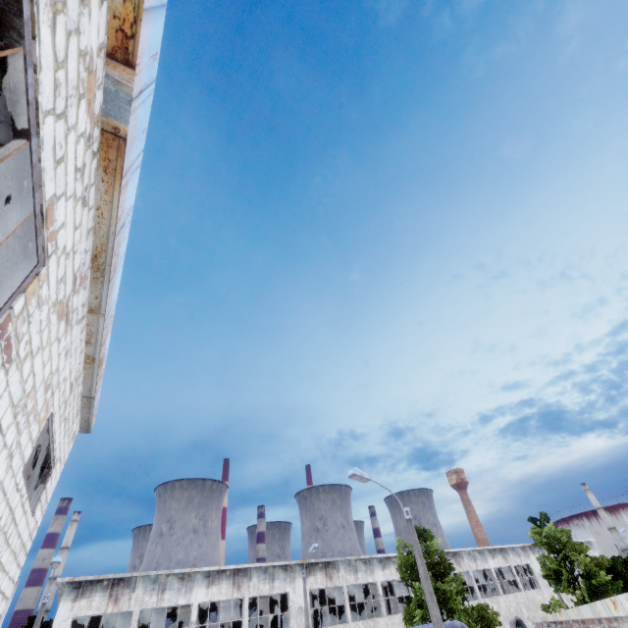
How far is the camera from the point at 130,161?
4660 mm

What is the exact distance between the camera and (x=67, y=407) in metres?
6.84

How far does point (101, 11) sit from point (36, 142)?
160 cm

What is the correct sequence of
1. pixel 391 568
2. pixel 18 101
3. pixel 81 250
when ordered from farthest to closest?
1. pixel 391 568
2. pixel 81 250
3. pixel 18 101

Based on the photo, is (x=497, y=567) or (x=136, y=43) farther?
(x=497, y=567)

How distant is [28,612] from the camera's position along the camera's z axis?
242 ft

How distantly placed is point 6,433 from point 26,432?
34.6 inches

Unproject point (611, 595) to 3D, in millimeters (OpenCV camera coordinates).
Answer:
(18895, 17836, 19922)

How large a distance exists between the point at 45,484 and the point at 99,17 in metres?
8.79

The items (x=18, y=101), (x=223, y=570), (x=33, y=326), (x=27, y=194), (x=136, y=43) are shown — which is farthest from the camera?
(x=223, y=570)

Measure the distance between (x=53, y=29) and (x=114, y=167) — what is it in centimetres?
205

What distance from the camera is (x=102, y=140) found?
4.10 m

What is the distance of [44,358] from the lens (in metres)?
4.46

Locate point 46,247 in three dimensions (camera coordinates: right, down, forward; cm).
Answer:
(-294, -73, 346)

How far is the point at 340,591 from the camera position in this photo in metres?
43.1

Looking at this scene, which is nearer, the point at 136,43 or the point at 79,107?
the point at 79,107

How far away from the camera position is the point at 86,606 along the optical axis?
70.9 feet

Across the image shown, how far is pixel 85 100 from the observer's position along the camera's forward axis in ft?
11.0

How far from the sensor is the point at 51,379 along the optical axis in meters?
5.08

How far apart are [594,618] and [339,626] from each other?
24061 millimetres

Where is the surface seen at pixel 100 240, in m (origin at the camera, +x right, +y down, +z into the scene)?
(-3.46, -1.19, 5.10)

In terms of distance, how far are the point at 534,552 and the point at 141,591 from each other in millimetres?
50184

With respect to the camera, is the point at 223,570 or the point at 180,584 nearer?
the point at 180,584
